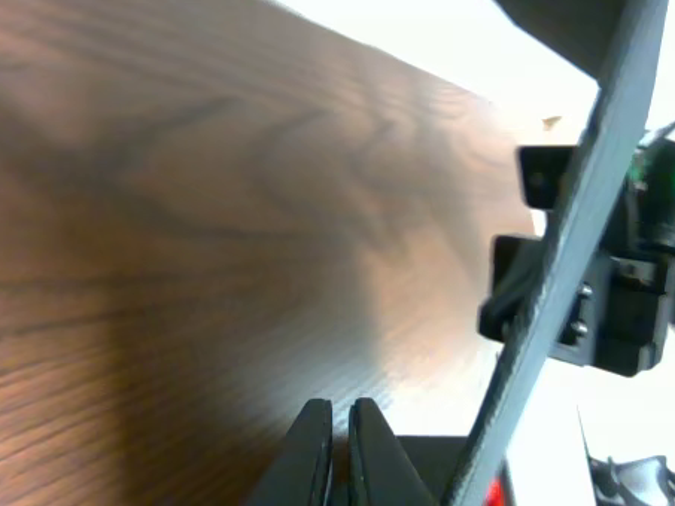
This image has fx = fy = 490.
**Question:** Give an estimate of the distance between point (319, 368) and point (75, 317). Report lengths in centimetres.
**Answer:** 14.4 centimetres

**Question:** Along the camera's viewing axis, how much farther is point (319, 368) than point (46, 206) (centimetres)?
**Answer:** 11.3 centimetres

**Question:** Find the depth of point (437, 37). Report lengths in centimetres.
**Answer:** 48.7 centimetres

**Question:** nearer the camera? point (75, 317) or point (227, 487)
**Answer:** Point (75, 317)

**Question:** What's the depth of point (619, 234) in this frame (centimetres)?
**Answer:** 27.4 centimetres

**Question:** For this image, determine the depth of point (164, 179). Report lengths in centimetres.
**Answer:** 20.6 centimetres

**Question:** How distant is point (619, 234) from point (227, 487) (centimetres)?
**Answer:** 24.5 centimetres

